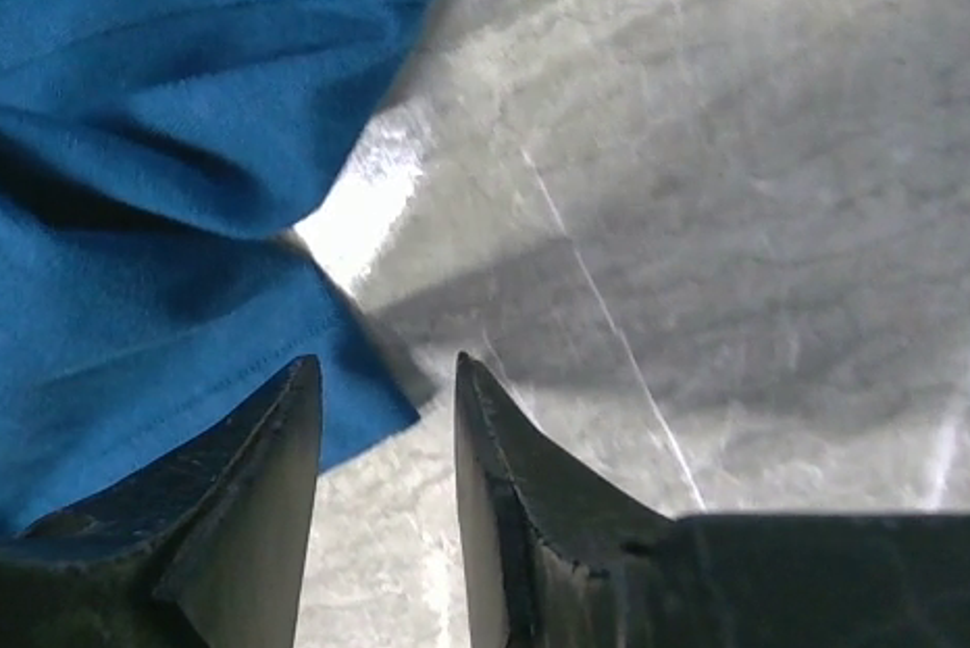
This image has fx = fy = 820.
distance from fingertips to the blue cloth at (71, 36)?
Options: 12.4 centimetres | 8.1 centimetres
8.1 centimetres
